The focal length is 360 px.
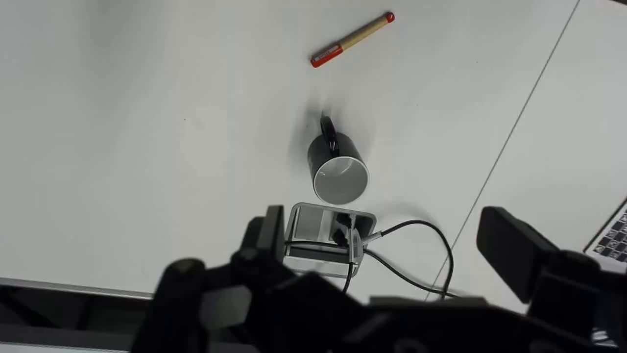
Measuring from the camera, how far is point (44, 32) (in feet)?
1.58

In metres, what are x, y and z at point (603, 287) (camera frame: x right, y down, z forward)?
(0.090, 0.034, 0.112)

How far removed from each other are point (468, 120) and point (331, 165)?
23.5cm

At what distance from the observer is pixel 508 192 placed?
66.0cm

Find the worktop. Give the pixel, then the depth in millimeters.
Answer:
(195, 147), 571 millimeters

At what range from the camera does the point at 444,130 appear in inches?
23.36

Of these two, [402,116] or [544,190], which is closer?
[402,116]

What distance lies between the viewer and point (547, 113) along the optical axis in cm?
59.6

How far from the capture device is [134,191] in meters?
0.59

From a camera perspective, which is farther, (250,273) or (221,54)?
(221,54)

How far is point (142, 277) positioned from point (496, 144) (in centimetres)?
68.1

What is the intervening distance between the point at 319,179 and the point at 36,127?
16.91 inches

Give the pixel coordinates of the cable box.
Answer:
(308, 222)

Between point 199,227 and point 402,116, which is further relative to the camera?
point 199,227

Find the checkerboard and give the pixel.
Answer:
(615, 240)

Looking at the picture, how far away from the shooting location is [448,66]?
1.792ft

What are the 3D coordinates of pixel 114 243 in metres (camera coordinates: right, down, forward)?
(-0.352, 0.116, 0.635)

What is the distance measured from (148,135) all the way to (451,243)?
57.7 cm

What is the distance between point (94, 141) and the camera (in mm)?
553

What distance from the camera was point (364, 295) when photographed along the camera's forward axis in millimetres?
739
